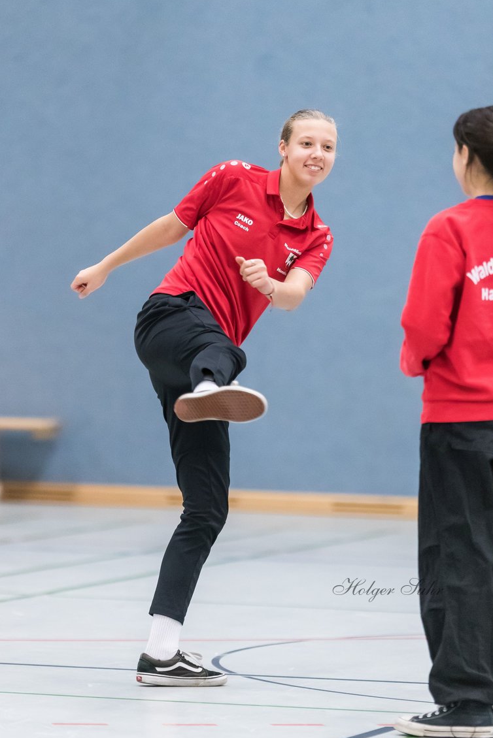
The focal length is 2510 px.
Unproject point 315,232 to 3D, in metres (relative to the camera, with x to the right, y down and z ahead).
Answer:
(0.19, -0.37, 6.74)

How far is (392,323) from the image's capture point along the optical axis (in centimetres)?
1563

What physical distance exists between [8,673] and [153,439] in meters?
10.3

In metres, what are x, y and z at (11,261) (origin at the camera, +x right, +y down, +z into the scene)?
(-1.64, -0.75, 17.49)

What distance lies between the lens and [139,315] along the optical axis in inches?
257

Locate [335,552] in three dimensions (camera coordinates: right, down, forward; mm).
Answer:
(429, 881, 12028)

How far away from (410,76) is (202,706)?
33.5 ft

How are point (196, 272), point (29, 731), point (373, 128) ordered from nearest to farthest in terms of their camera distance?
point (29, 731) < point (196, 272) < point (373, 128)

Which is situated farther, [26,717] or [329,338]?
[329,338]

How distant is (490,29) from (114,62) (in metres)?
2.89

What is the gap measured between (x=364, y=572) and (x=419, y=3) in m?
5.76

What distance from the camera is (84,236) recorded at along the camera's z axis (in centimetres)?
1702

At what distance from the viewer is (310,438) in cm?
1599

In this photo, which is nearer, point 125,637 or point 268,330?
point 125,637

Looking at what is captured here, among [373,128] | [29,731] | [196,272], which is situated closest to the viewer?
[29,731]

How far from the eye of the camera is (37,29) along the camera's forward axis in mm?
17275

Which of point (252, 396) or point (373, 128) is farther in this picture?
point (373, 128)

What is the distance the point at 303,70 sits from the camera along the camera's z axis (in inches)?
630

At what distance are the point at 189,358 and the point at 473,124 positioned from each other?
1.24 meters

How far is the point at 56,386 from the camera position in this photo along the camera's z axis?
17282mm

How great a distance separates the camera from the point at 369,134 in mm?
15724

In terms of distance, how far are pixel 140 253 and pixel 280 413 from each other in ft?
31.2

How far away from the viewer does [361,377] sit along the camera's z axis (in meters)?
15.8
